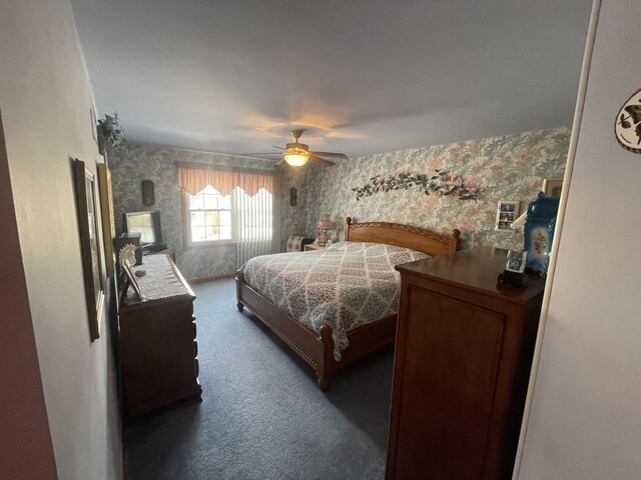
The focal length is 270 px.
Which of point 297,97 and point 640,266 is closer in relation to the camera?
point 640,266

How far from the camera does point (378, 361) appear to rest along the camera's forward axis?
101 inches

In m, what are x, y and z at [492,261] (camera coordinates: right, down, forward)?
(0.84, 0.11, 1.30)

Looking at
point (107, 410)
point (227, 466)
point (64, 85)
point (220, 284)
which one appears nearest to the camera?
point (64, 85)

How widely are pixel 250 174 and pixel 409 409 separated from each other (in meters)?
4.39

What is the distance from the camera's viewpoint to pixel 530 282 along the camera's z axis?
958mm

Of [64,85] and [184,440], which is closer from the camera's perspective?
[64,85]

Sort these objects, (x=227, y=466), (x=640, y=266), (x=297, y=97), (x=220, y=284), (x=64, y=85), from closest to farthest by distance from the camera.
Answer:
(x=640, y=266) < (x=64, y=85) < (x=227, y=466) < (x=297, y=97) < (x=220, y=284)

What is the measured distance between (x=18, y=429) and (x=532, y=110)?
3019mm

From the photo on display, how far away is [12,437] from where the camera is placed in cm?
34

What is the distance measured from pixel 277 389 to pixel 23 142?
225 cm

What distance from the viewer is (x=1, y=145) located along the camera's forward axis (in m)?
0.31

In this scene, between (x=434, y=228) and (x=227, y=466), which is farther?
(x=434, y=228)

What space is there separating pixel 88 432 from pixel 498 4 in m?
1.93

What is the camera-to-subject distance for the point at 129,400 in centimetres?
174

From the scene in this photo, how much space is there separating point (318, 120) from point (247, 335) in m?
2.37

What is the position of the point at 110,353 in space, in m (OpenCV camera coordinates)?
(-1.28, 0.69, 1.63)

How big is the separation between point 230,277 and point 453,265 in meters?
4.40

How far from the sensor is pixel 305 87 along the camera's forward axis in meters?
1.77

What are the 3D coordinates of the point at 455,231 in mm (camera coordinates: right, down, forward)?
(1641, -104, 3244)

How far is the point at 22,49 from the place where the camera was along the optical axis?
451 mm

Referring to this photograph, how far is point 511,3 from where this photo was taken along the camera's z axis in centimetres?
102

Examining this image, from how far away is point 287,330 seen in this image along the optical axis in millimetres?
2605
